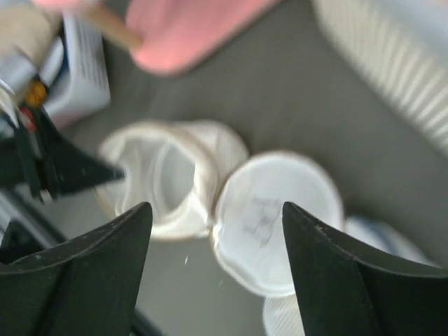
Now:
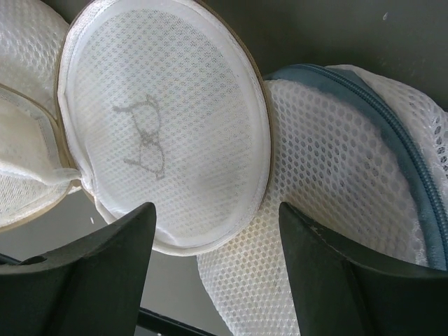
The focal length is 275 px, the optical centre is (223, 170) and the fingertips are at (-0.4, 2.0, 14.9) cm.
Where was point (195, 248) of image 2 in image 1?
[269, 292]
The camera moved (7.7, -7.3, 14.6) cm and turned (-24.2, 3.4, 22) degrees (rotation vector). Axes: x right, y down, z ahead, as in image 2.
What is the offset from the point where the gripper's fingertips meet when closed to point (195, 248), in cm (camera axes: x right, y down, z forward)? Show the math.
Match in image 1: (269, 292)
Lens distortion: small
Corrected for the turn = (269, 292) rotated by (24.2, -3.4, -22) degrees = (267, 150)
Disparity in y = 150 - 248 = -98 px
Pixels from centre = 150 - 170 = -20 px
Depth = (focal length * move down - pixels from centre * move ahead) / disparity = (275 * (-7.3) - (-20) * 14.6) / (-98) = (-2007.5 - (-292)) / (-98) = -1715.5 / (-98) = 17.5 cm
Right of the camera = (x - centre x) * depth / focal length = (195 - 223) * 17.5 / 275 = -1.8 cm
Down from the camera = (y - centre y) * depth / focal length = (248 - 170) * 17.5 / 275 = 5.0 cm
Offset = (right, down, depth) - fingertips = (-1.8, 5.0, 17.5) - (-0.4, 2.0, 14.9) = (-1.4, 3.0, 2.6) cm
Is that point where the fingertips would close? no
